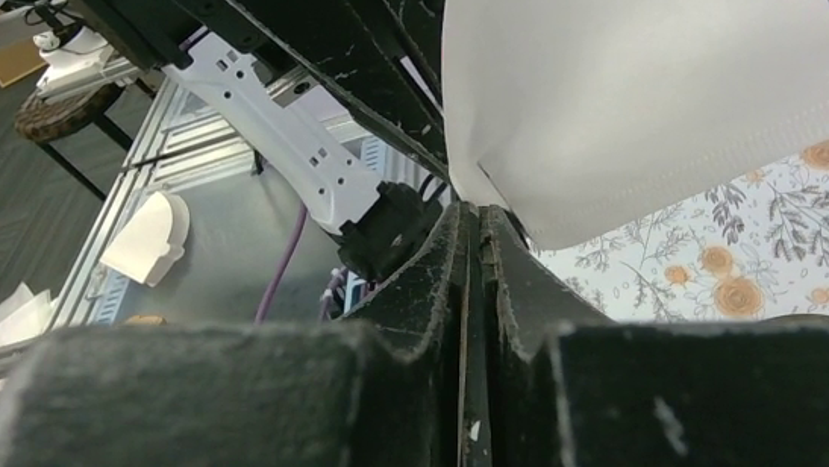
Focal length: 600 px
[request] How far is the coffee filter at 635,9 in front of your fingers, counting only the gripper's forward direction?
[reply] About 0.041 m, forward only.
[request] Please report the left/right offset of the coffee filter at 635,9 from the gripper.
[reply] 0.042 m right, approximately.
